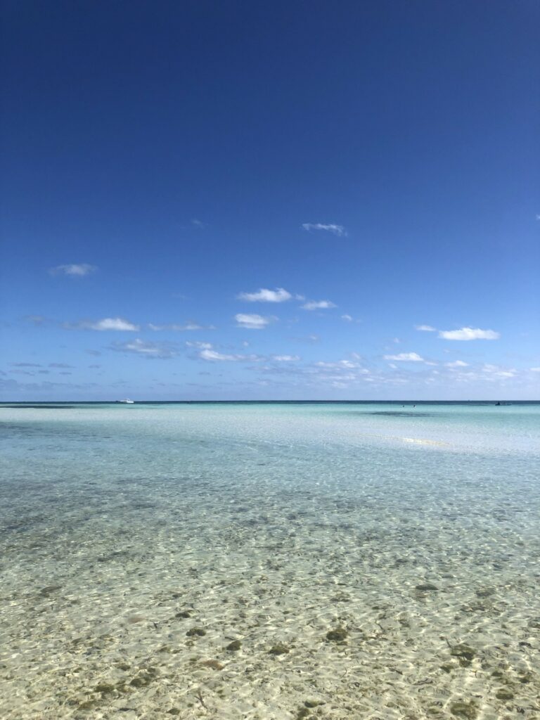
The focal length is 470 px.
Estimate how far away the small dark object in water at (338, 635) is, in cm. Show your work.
Opposite edges: (326, 635), (348, 635)
Physical size ≈ 25.7 cm
Size in the image = 348 − 326 = 22 px
Distance from the camera = focal length × physical size ÷ size in the image = 470 × 25.7 ÷ 22 = 549.0 cm
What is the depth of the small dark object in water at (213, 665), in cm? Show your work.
Opposite edges: (201, 662), (223, 668)
Physical size ≈ 23.9 cm
Size in the image = √((223 − 201)² + (668 − 662)²) = 23 px
Distance from the camera = focal length × physical size ÷ size in the image = 470 × 23.9 ÷ 23 = 488.4 cm
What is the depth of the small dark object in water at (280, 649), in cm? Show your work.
Opposite edges: (269, 652), (289, 648)
Physical size ≈ 23.1 cm
Size in the image = √((289 − 269)² + (652 − 648)²) = 20 px
Distance from the camera = focal length × physical size ÷ size in the image = 470 × 23.1 ÷ 20 = 542.9 cm
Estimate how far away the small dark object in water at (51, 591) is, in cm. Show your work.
Opposite edges: (39, 595), (60, 585)
Physical size ≈ 32.4 cm
Size in the image = √((60 − 39)² + (595 − 585)²) = 23 px
Distance from the camera = focal length × physical size ÷ size in the image = 470 × 32.4 ÷ 23 = 662.1 cm
